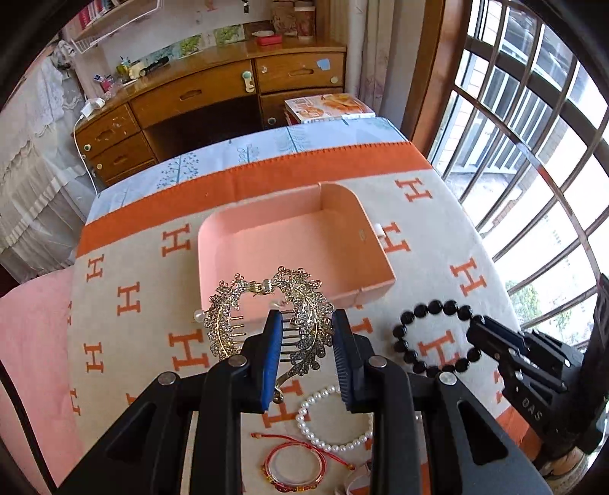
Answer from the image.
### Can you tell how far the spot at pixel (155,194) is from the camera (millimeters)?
Approximately 330 millimeters.

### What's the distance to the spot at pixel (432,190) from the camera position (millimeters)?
Estimated at 311 millimeters.

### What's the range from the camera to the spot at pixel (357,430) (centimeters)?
I'd say 17.9 centimeters.

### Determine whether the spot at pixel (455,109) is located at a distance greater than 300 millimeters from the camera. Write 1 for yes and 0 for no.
1

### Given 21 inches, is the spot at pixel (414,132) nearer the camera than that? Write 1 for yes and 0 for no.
0

